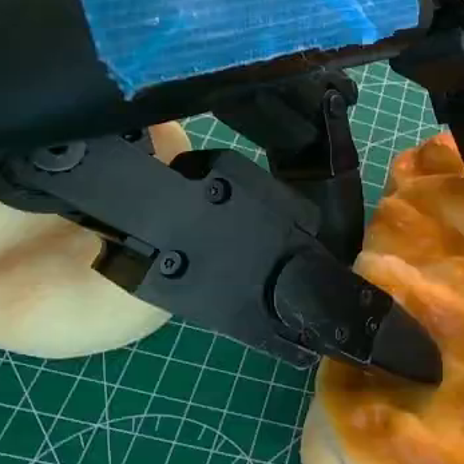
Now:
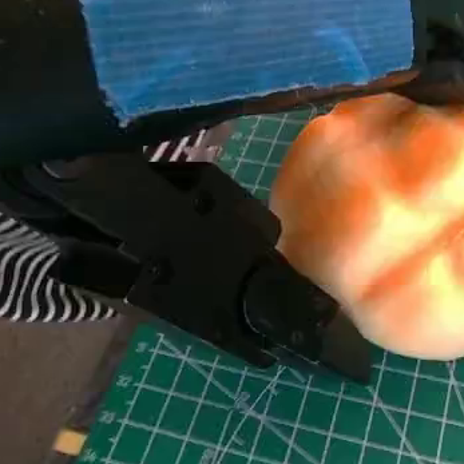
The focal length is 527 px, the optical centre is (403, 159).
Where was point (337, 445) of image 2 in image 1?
out of view
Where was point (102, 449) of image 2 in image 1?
out of view
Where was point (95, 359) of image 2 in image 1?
out of view
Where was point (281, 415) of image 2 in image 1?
out of view
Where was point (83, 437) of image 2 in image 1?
out of view
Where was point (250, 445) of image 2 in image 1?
out of view
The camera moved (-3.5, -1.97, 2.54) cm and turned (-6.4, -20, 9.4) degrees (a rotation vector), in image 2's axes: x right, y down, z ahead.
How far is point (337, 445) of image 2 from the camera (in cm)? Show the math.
Same point in image 1: out of view, so can't triangulate
Estimated depth: about 13.7 cm
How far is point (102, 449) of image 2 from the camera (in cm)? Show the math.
Same point in image 1: out of view, so can't triangulate
Estimated depth: about 14.2 cm
